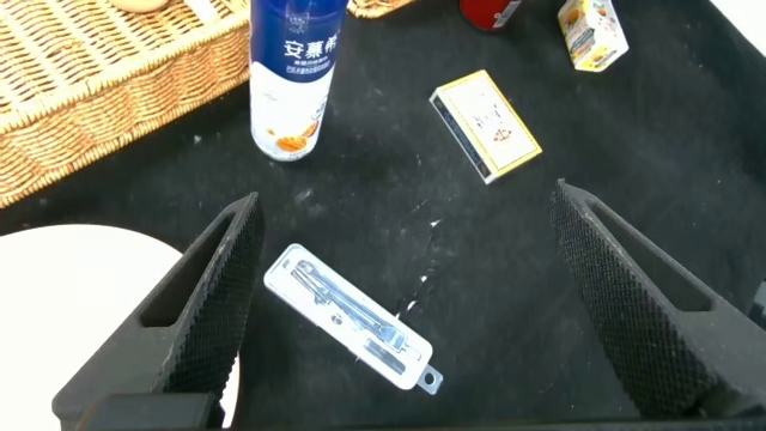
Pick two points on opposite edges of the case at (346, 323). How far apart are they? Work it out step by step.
True size ≈ 3.5 cm
Endpoints: (335, 339), (367, 297)
Size in pixels = √((367 − 335)² + (339 − 297)²) = 53 px
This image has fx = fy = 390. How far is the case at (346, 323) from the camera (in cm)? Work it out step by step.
Distance = focal length × true size / size in pixels = 390 × 3.5 / 53 = 25.8 cm
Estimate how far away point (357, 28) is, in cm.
36.7
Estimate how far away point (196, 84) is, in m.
0.278
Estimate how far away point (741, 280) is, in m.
0.388
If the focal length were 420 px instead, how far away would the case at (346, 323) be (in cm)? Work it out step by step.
Distance = focal length × true size / size in pixels = 420 × 3.5 / 53 = 27.7 cm
